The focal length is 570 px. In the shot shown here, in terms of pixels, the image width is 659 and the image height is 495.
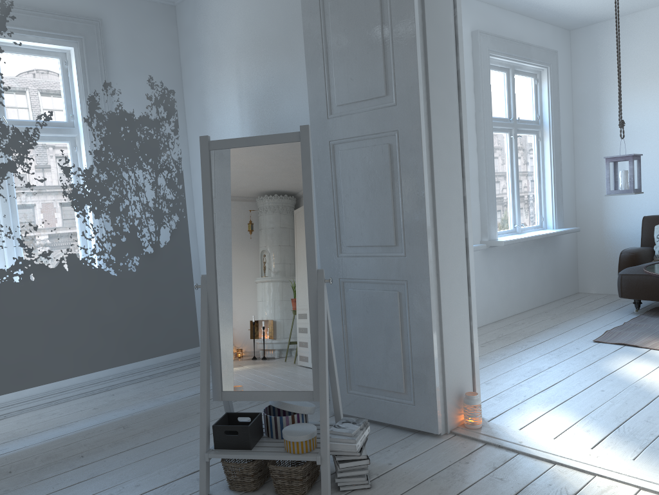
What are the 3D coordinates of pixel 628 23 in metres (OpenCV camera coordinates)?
(2.95, -2.31, 5.63)

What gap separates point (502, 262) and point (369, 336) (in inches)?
107

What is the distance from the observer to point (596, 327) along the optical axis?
4.71m

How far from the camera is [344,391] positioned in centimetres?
309

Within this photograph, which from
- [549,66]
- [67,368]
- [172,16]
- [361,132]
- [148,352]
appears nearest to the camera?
[361,132]

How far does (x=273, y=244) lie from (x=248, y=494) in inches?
40.8

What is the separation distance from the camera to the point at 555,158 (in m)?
5.76

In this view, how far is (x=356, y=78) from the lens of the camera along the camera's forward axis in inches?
111

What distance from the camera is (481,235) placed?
501cm

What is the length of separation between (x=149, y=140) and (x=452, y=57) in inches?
76.5

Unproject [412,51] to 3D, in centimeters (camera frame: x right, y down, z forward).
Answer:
(38, -94, 260)

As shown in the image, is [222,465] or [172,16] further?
[172,16]

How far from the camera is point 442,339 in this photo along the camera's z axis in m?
2.77

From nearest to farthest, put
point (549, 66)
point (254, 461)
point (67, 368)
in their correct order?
point (254, 461) < point (67, 368) < point (549, 66)

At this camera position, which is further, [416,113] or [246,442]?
[416,113]

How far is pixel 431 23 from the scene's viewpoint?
266cm

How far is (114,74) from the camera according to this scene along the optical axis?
3.98 metres

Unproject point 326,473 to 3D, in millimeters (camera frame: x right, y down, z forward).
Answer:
(-11, 846, 2244)

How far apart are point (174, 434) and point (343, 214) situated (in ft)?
4.86

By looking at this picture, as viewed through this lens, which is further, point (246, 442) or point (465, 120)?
point (465, 120)

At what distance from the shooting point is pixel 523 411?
302cm

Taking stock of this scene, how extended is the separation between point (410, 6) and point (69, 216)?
2675 millimetres

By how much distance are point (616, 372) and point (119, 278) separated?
123 inches
